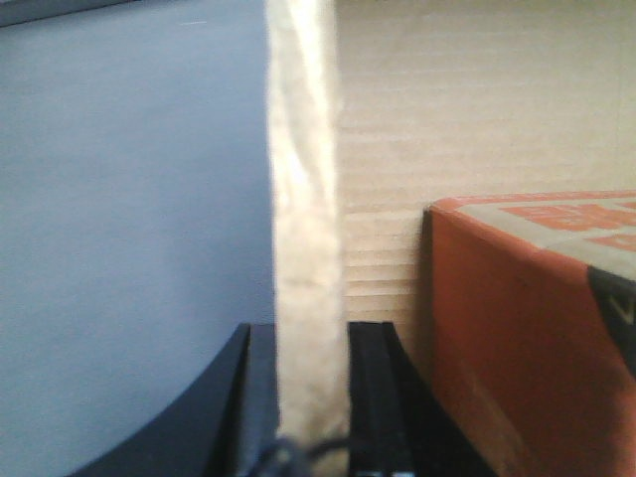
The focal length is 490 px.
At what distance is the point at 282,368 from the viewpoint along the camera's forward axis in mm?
76

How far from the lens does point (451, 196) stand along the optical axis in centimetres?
24.5

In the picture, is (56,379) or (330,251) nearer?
(330,251)

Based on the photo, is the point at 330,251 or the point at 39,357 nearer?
the point at 330,251

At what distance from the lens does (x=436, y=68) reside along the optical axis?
0.24 metres

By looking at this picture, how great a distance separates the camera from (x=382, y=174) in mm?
238

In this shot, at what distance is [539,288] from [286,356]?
0.09 metres

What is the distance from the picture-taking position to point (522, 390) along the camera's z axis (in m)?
0.15

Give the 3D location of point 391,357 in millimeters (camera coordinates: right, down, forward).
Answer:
(16, 27, 95)

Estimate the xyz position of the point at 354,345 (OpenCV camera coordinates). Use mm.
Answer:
(9, 26, 99)

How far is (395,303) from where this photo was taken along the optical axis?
0.24m

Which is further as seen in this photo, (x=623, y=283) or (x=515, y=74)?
(x=515, y=74)

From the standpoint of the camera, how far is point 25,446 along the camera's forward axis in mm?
410

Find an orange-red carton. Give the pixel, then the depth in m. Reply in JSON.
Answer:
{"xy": [516, 328], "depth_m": 0.151}

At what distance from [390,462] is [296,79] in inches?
2.24

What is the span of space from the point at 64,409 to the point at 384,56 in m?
0.39

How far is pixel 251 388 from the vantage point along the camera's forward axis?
0.09m

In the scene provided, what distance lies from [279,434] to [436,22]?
208mm
